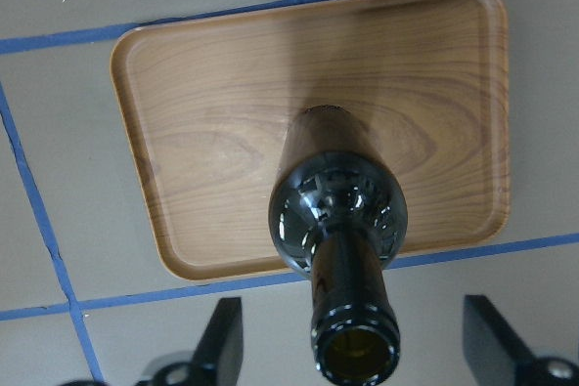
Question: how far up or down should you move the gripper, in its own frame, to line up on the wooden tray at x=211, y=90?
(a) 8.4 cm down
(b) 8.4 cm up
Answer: b

